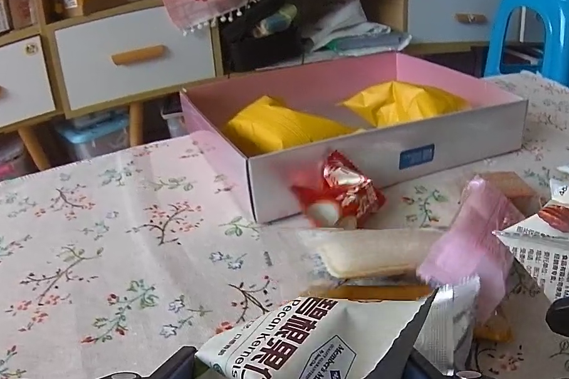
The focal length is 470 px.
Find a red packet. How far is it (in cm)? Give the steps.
Location: (348, 197)
Opposite edges: (310, 221), (363, 175)
Size in pixels = √((363 − 310)² + (221 − 175)²) = 70 px
Physical size ≈ 4.4 cm
Depth = focal length × physical size / size in pixels = 470 × 4.4 / 70 = 29.5 cm
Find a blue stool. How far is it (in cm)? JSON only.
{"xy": [568, 10], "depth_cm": 92.7}
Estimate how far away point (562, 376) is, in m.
0.18
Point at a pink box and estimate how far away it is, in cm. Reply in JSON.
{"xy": [400, 152], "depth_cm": 31.7}
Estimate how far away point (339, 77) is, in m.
0.48
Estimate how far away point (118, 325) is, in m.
0.23
